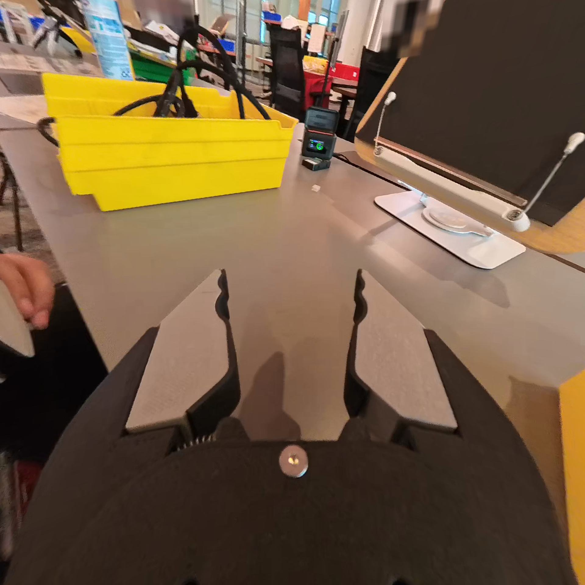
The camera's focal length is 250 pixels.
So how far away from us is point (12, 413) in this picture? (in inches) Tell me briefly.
Its depth is about 8.7 inches.
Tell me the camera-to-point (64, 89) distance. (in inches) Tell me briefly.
That's 13.5 inches.
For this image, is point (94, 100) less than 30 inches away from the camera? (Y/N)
Y
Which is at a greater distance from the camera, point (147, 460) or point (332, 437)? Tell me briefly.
point (332, 437)
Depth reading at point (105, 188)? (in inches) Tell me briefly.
11.2 inches, roughly.
